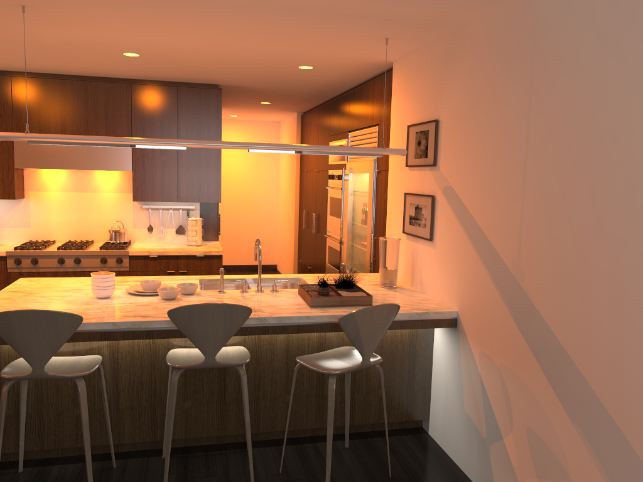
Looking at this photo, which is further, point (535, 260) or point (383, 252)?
point (383, 252)

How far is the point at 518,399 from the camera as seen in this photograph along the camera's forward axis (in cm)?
271

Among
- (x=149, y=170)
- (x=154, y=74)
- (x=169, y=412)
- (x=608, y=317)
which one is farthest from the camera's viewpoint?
(x=149, y=170)

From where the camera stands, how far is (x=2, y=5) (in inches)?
123

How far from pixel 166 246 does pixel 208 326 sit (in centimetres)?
311

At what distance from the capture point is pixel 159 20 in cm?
335

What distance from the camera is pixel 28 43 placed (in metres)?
4.08

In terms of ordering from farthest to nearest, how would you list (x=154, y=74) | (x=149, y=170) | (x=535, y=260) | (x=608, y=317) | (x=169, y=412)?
(x=149, y=170) → (x=154, y=74) → (x=169, y=412) → (x=535, y=260) → (x=608, y=317)

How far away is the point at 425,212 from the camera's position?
12.2 feet

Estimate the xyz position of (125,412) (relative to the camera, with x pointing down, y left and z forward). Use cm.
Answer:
(99, 114, 324)

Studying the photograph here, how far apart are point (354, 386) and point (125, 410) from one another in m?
1.39

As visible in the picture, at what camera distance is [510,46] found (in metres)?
2.78

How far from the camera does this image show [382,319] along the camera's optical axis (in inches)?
114

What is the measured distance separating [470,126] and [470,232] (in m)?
0.60

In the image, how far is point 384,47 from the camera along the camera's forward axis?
388 centimetres

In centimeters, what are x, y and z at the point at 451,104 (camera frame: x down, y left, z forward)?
(-83, -79, 339)

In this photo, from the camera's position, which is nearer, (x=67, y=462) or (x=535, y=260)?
(x=535, y=260)

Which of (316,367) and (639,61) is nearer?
(639,61)

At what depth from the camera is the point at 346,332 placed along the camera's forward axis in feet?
9.20

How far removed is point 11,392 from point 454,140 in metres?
2.92

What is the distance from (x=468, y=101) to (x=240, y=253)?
708cm

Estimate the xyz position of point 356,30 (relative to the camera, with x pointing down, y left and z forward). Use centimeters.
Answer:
(-131, -22, 345)

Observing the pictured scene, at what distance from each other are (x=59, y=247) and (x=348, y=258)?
2.82 m
